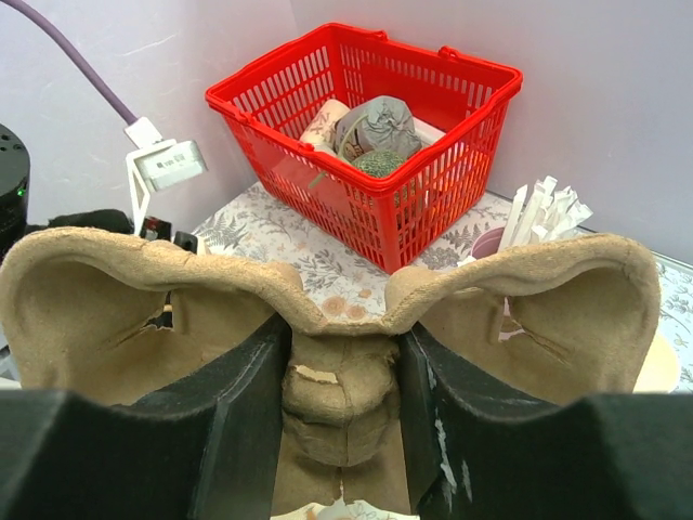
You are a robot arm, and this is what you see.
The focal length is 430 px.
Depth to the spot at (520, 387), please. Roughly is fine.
0.15 meters
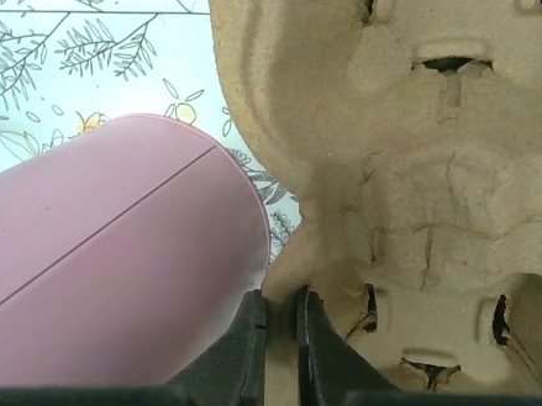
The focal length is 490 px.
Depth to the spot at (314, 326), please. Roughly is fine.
0.11 meters
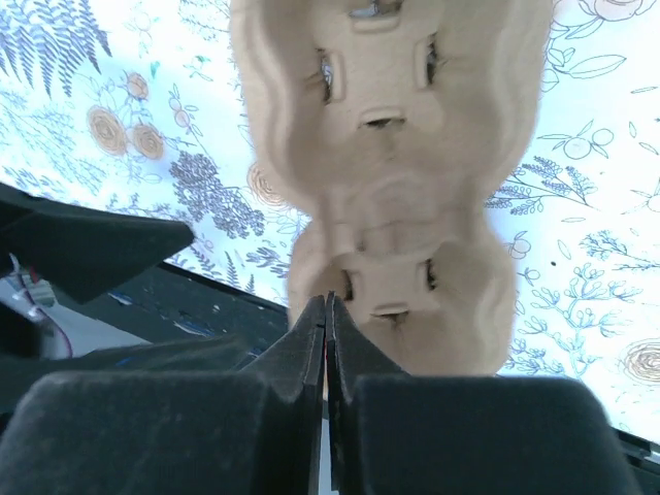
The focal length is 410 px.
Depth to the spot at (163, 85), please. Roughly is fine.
0.27 meters
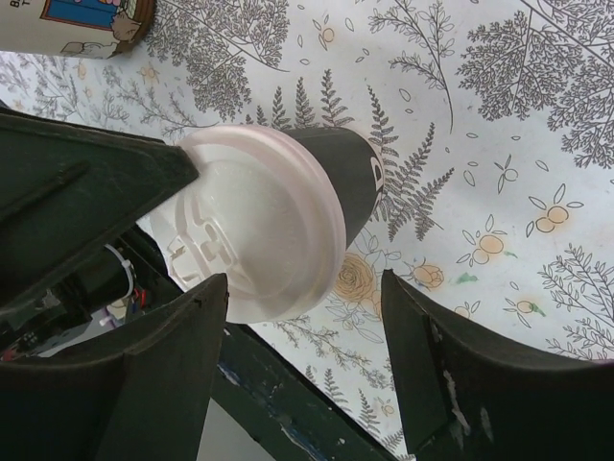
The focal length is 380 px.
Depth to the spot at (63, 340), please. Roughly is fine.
0.33 meters
